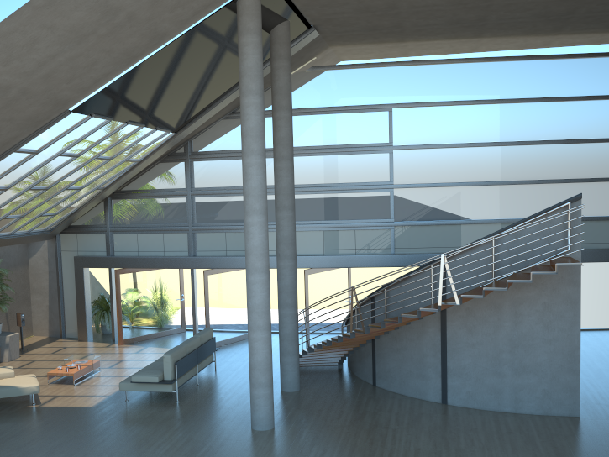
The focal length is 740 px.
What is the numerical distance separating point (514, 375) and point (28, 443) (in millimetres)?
7951

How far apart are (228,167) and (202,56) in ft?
17.7

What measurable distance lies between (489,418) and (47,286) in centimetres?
1300

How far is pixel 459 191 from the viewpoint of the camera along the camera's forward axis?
17.6 metres

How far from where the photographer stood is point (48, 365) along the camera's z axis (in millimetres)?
16841

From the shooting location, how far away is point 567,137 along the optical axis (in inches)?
689

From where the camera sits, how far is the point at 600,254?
17333mm

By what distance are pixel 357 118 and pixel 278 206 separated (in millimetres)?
4602

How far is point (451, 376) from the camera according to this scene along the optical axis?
13001 millimetres

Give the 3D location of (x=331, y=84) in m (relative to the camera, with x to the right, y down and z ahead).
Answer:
(0.63, -3.38, 17.72)

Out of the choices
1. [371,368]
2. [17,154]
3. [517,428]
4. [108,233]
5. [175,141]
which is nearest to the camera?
[517,428]

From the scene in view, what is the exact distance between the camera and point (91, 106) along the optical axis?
12.4 m

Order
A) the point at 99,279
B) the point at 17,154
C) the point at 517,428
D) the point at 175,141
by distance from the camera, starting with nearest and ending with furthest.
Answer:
the point at 517,428, the point at 17,154, the point at 175,141, the point at 99,279

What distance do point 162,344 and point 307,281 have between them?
431 cm

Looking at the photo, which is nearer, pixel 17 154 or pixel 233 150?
pixel 17 154

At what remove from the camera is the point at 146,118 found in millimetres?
14757

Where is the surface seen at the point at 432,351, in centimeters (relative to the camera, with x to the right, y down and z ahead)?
(226, 218, 1322)

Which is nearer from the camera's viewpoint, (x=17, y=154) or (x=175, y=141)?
(x=17, y=154)

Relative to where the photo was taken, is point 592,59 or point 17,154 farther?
point 592,59

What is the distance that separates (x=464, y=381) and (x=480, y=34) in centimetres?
802

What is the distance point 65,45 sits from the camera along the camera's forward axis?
32.4 feet

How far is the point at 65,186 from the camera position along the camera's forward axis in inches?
634

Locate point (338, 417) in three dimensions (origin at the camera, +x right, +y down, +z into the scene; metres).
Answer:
(0.57, 3.18, 12.48)
